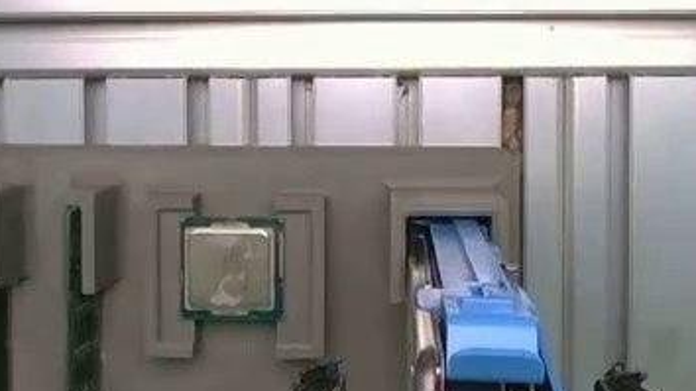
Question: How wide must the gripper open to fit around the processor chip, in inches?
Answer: 1.3 inches

